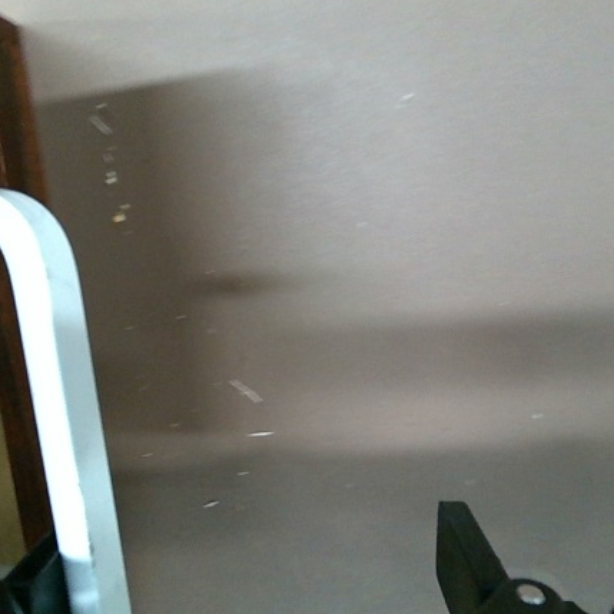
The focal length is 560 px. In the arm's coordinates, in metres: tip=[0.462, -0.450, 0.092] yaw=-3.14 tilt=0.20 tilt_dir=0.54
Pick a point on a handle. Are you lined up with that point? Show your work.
Handle: pixel (65, 428)
Going straight down, the gripper lands at: (327, 395)
Error right in the image ≈ -0.030 m
Error up in the image ≈ 0.048 m (as if seen from straight overhead; perspective puts the point's pixel below the landing spot)
Image right, in the arm's axes = (cos(yaw), sin(yaw)) = (cos(-3.14), sin(-3.14)) = (-1.000, -0.002)
Image up, in the arm's axes = (-sin(yaw), cos(yaw)) = (0.002, -1.000)
Move = error right · image right + error up · image up = -0.030 · (-1.000, -0.002) + 0.048 · (0.002, -1.000) = (0.030, -0.048) m
Goal = tip + move = (0.462, -0.450) + (0.030, -0.048) = (0.492, -0.498) m
Length of the move = √(0.030² + (-0.048)²) = 0.057 m
Lined up (within 0.02 m)? 0.057 ≥ 0.02, so no
